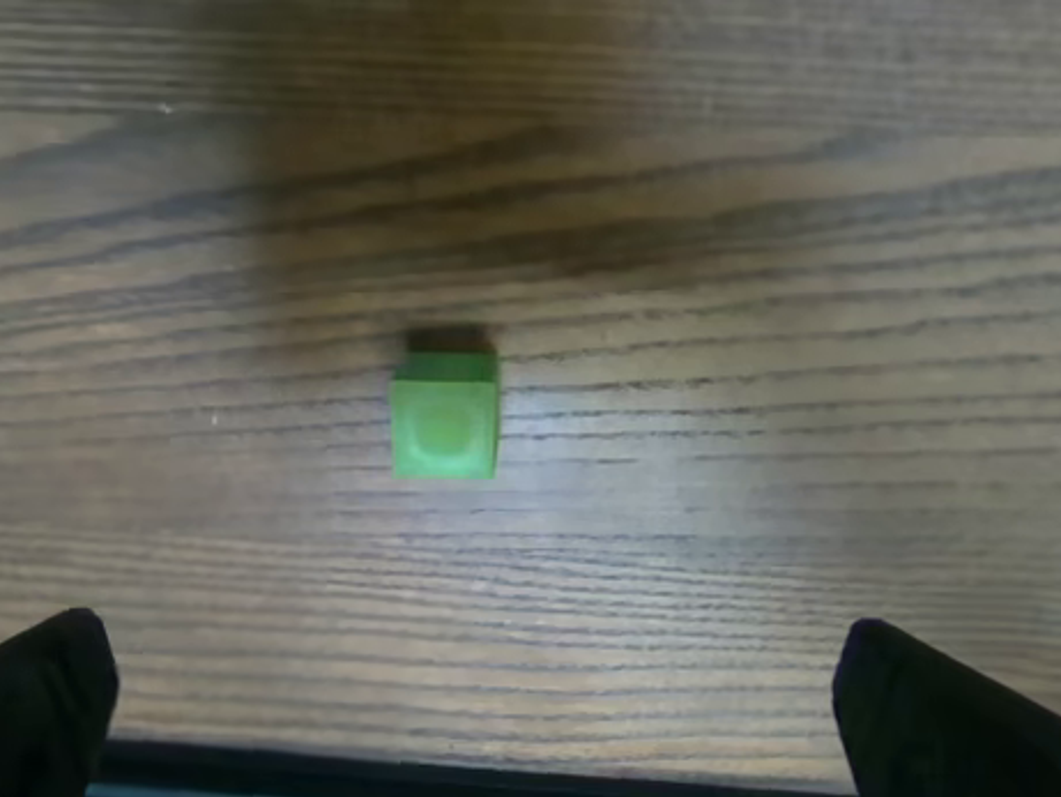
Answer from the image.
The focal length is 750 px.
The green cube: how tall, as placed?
27 millimeters.

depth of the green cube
182 millimeters.

